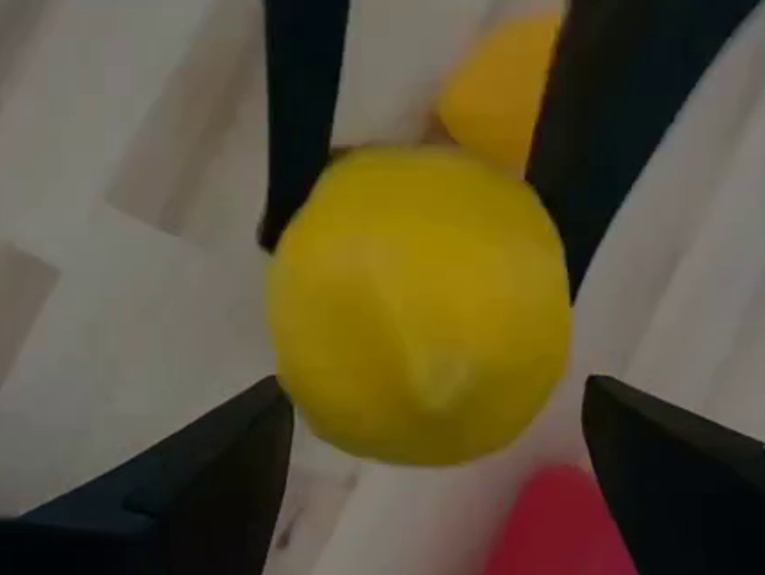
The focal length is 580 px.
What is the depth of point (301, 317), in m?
0.087
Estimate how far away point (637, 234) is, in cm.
26.9
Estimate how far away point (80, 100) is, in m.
0.203
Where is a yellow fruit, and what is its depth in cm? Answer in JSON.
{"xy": [418, 308], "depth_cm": 7.9}
